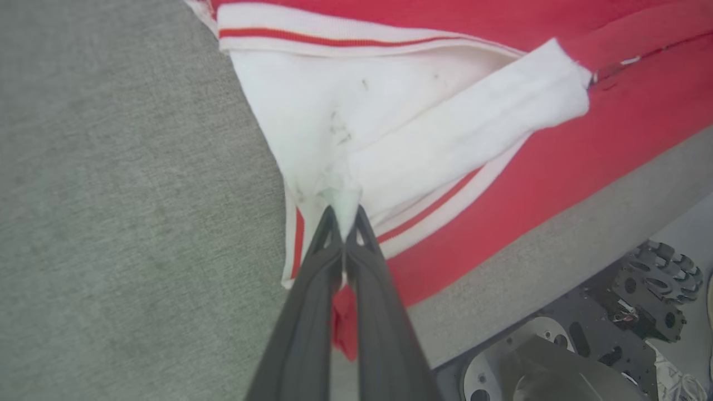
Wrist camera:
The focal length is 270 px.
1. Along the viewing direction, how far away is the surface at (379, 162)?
About 0.128 metres.
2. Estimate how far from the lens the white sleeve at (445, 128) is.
About 0.134 metres.
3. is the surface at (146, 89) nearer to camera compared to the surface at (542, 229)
Yes.
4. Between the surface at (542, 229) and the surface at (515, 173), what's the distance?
About 0.041 metres.
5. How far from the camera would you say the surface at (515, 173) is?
About 0.149 metres.
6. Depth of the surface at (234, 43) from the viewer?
About 0.124 metres.
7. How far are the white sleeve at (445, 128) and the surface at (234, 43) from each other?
About 0.107 metres.
